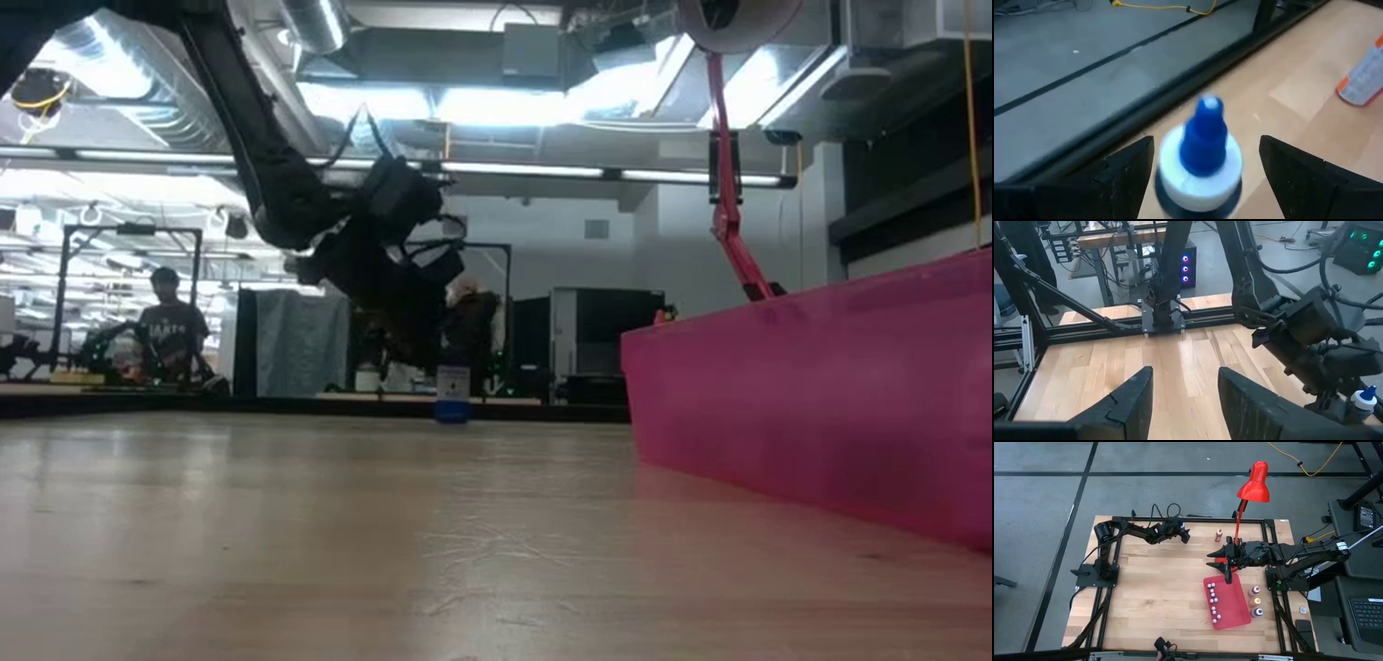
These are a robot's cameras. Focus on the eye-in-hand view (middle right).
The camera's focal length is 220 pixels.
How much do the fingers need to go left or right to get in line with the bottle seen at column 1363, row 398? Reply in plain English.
To be in line with the bottle seen at column 1363, row 398, the fingertips should slide 11.8 in to the right.
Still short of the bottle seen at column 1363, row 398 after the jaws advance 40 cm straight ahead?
no
